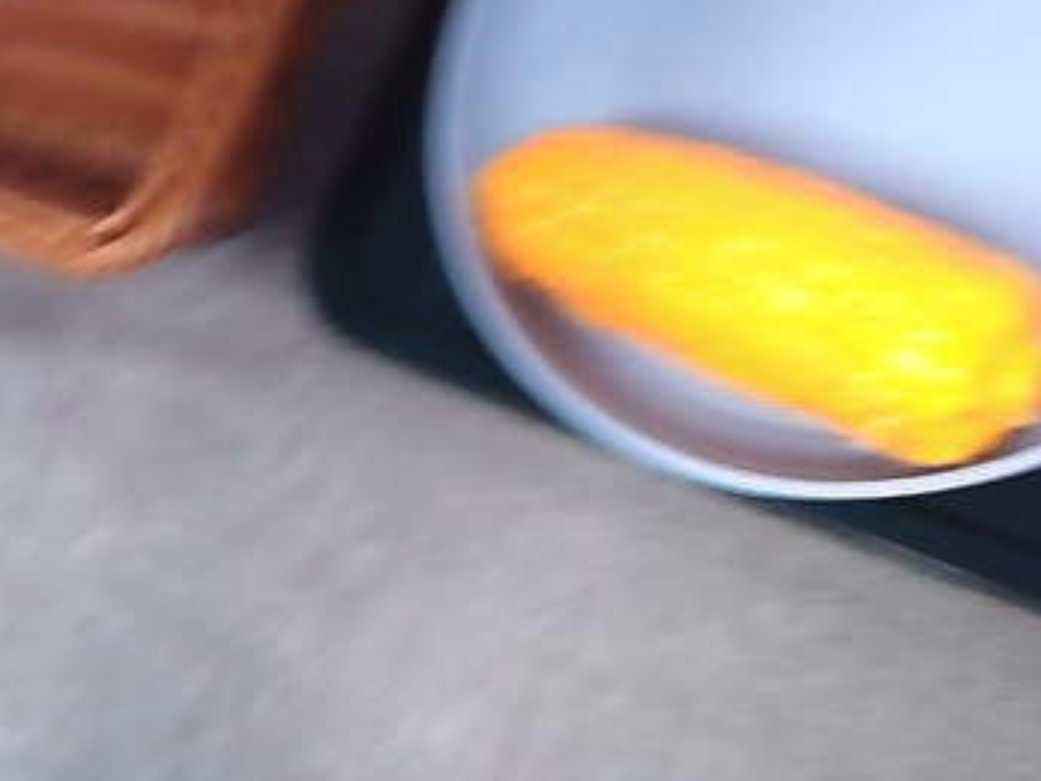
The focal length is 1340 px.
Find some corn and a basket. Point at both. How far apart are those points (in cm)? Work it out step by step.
Corn: pixel (767, 294), depth ~ 26.8 cm
Basket: pixel (58, 25), depth ~ 43.2 cm
Offset across the image ~ 21.1 cm
Depth offset = 43.2 - 26.8 = 16.4 cm
Distance = sqrt(offset across the image**2 + depth offset**2) = sqrt(21.1**2 + 16.4**2) = 26.7 cm
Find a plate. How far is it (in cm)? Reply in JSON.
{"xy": [985, 25], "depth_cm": 29.8}
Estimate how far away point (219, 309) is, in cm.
39.0
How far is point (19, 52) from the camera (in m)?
0.438
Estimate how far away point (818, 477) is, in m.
0.280
